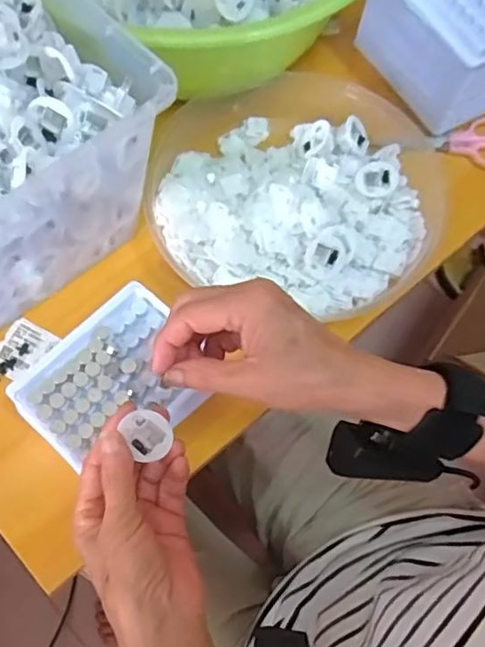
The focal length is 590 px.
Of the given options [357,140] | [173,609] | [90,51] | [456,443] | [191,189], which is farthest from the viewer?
[357,140]

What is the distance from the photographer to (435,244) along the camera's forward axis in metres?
0.520

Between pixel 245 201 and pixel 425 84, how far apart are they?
189mm

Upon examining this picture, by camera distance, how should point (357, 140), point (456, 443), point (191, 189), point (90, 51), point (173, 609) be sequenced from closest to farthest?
point (173, 609) → point (456, 443) → point (90, 51) → point (191, 189) → point (357, 140)

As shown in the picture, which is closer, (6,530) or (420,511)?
(6,530)

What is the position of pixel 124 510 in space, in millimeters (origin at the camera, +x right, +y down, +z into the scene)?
(-64, 102, 302)

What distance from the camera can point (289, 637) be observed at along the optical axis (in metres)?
0.300

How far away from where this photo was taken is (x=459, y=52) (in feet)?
1.756

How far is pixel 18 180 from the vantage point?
0.364 metres

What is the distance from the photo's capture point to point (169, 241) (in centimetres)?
48.8

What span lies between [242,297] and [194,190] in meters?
0.202

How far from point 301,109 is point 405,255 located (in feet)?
0.548

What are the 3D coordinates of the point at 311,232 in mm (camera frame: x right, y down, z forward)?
(50, -66, 514)

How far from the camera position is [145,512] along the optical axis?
1.114 ft

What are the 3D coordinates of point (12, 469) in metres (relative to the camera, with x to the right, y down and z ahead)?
(-0.172, 0.109, 0.408)

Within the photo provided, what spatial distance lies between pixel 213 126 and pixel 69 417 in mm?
317

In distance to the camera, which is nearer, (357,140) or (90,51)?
(90,51)

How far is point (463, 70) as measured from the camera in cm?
54.4

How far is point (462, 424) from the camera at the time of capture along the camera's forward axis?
346mm

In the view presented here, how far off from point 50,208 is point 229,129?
0.248m

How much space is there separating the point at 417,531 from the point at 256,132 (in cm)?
36.5

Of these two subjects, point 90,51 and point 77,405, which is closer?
point 77,405

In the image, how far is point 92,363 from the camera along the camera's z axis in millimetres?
416
